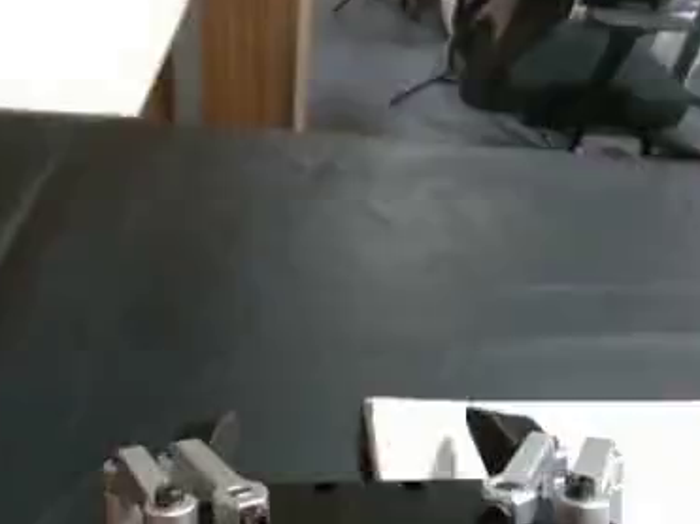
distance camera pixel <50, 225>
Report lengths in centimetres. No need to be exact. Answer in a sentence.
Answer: Seen from the camera, pixel <50, 225> lies at a depth of 32 cm.
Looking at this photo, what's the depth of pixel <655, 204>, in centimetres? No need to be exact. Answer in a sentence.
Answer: In this image, the depth of pixel <655, 204> is roughly 39 cm.
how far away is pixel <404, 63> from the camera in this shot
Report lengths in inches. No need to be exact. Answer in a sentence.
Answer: Looking through the camera, pixel <404, 63> is about 108 in away.
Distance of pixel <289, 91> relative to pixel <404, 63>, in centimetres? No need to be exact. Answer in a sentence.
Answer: The distance from pixel <404, 63> to pixel <289, 91> is 195 cm.
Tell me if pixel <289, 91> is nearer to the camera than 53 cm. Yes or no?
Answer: no
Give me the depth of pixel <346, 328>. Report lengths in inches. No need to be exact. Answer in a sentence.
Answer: From the lens, pixel <346, 328> is about 11 in away.
